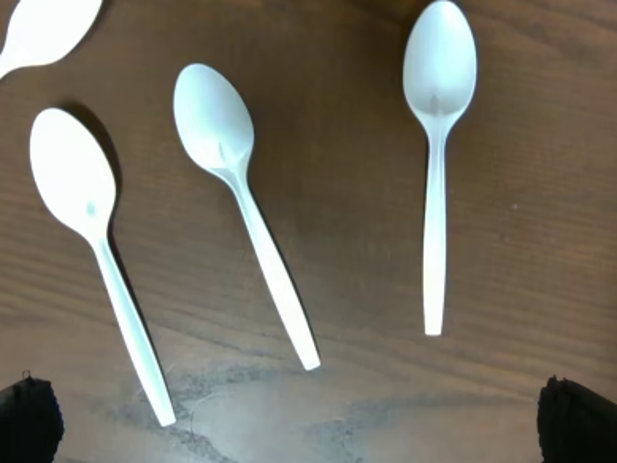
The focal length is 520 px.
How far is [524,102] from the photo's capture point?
0.901ft

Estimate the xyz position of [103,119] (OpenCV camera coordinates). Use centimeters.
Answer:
(-10.7, -5.9, 26.5)

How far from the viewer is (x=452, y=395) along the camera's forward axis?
0.269 m

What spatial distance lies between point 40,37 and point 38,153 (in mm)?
60

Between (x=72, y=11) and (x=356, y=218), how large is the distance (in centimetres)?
17.9

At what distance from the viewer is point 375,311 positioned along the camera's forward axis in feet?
0.880

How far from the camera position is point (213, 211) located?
26.6 cm

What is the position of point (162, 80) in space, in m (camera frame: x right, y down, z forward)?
(-0.077, -0.080, 0.267)

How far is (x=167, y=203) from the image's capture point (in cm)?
26.5

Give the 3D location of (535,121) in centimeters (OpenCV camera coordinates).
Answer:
(12.0, -5.8, 27.5)

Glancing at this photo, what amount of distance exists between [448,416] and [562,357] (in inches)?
2.64

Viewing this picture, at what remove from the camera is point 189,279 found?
26.5 centimetres

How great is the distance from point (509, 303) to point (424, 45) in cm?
14.0

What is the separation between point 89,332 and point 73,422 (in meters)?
0.047

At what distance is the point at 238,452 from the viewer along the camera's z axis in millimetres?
264

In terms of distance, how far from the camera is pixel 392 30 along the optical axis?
0.895 ft

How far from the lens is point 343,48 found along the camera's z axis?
0.890 feet
